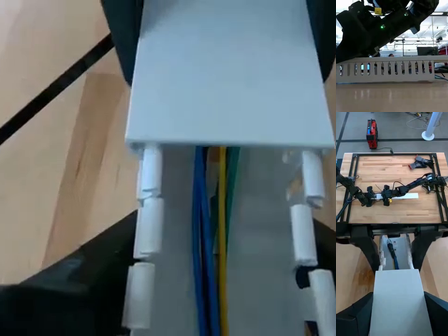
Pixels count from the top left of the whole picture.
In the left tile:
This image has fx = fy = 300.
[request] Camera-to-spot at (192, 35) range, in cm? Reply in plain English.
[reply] The depth of the spot at (192, 35) is 8.9 cm.
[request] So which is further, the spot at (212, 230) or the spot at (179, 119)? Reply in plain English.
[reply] Of the spot at (212, 230) and the spot at (179, 119), the one with the larger depth is the spot at (212, 230).
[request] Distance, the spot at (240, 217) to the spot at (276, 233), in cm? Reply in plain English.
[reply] In the real scene, the spot at (240, 217) and the spot at (276, 233) are separated by 1.4 cm, point to point.
